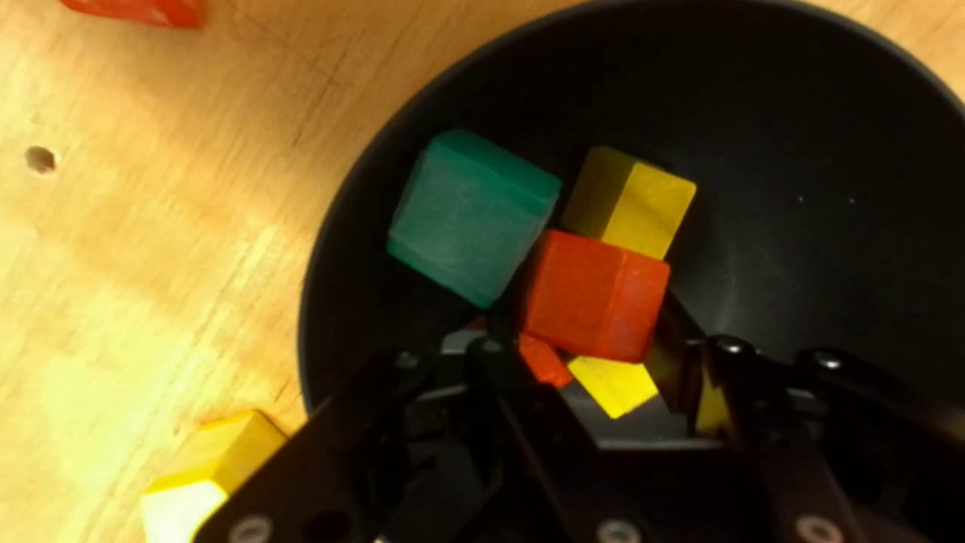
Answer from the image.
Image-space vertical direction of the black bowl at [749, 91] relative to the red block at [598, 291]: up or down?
Up

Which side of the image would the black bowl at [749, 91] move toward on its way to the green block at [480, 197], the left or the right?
Left

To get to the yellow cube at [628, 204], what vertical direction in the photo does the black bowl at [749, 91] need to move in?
Down

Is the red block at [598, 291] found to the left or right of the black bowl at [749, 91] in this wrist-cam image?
Left

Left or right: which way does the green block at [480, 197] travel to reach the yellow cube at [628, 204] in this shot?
Right

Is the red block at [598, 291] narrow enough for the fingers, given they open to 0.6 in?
Nope

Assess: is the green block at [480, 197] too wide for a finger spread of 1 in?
Yep

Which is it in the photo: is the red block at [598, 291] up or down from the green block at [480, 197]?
Down

